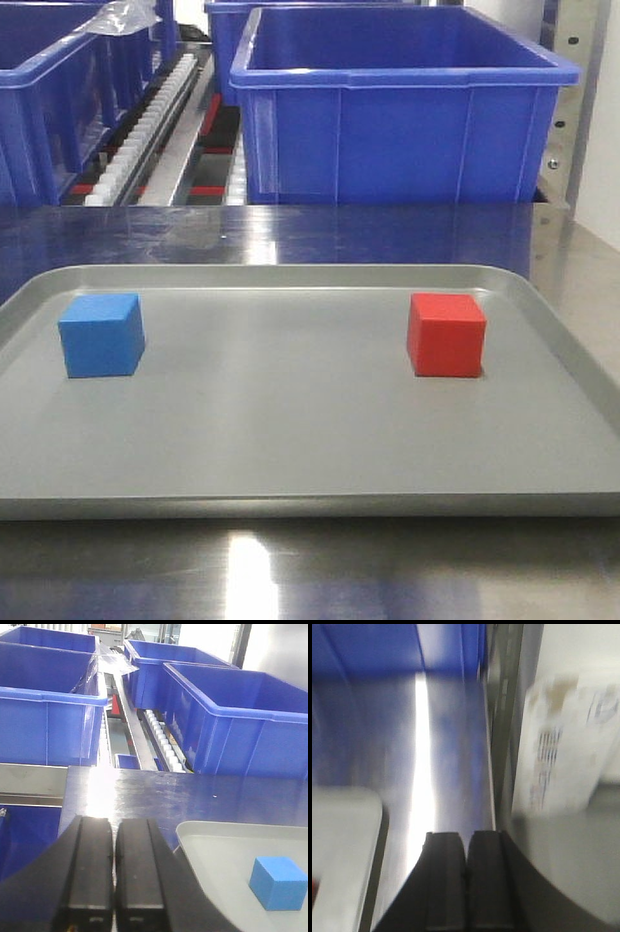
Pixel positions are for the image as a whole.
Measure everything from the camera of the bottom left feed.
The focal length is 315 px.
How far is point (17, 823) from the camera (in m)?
1.245
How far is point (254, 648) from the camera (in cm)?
110.8
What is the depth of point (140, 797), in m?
0.526
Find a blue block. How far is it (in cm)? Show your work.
Position in the image: (280, 882)
Edge pixels: (279, 857), (279, 910)
Apparent size = 910 − 857 = 53 px
True size ≈ 5.0 cm
Distance = focal length × true size / apparent size = 315 × 5.0 / 53 = 29.7 cm
